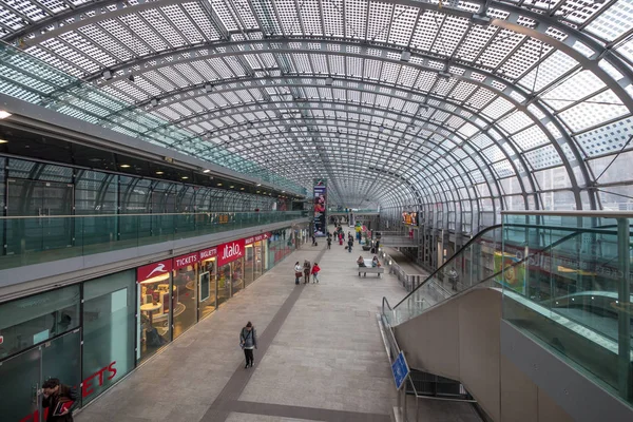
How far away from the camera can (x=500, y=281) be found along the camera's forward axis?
13.6 feet

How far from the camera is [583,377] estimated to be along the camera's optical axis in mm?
2434

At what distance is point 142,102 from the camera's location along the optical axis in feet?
66.0

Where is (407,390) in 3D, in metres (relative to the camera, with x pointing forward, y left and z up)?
(7.68, -2.37, -4.67)

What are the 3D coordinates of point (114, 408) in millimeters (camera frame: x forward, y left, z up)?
(6141, 4189, -4101)

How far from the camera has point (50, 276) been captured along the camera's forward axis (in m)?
5.29

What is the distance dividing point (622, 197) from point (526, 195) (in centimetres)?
659

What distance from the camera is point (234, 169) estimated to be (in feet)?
53.5

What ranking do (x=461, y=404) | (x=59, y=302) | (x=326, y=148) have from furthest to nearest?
(x=326, y=148) → (x=461, y=404) → (x=59, y=302)

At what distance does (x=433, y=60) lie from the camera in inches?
545

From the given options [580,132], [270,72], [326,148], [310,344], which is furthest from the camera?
[326,148]

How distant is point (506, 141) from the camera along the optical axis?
1831 centimetres

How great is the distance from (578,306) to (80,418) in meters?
8.36

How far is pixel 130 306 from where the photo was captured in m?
7.63

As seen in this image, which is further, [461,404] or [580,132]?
[580,132]

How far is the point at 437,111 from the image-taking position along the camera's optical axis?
20594 mm

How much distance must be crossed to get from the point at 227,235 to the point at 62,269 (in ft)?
26.1

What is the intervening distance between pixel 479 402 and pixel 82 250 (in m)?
7.71

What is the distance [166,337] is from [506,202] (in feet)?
74.8

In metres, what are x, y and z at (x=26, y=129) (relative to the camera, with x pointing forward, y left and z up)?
(5.87, 5.74, 1.62)

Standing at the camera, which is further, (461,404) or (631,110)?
(631,110)

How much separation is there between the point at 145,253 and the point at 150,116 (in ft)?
15.9
